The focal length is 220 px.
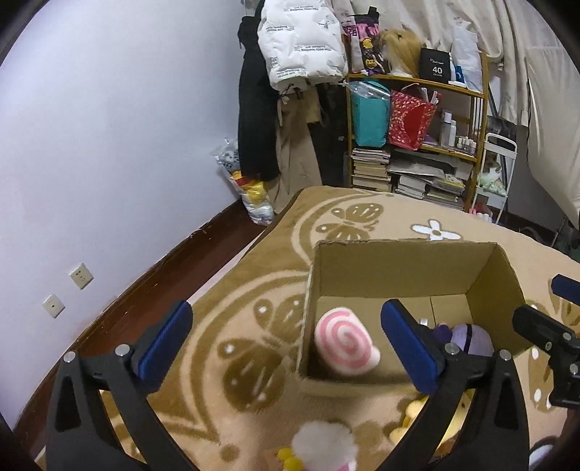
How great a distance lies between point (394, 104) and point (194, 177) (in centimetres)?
98.6

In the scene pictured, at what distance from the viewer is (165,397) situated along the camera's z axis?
0.668 feet

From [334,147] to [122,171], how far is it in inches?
40.37

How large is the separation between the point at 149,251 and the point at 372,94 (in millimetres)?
1232

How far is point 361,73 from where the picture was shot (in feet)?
2.546

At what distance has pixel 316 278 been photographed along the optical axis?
23.3cm

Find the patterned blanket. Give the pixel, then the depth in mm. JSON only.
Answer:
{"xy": [253, 286], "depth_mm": 352}

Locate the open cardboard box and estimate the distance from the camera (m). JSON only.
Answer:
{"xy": [398, 264], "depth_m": 0.235}

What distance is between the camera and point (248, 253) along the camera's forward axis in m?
0.429

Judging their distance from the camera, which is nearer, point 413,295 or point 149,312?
point 413,295

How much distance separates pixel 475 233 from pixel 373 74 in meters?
0.828

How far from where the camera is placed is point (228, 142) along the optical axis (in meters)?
1.066

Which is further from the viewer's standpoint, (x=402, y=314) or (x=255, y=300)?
(x=255, y=300)

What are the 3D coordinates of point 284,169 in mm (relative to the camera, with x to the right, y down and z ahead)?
(-11, -333, 1086)

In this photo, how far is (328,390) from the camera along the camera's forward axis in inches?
5.94

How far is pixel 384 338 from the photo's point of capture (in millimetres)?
239

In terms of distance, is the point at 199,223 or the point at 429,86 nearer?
the point at 429,86

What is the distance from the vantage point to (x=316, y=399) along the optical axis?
0.198 m

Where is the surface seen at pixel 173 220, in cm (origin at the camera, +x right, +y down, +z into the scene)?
(-54.5, -7.9, 97.5)
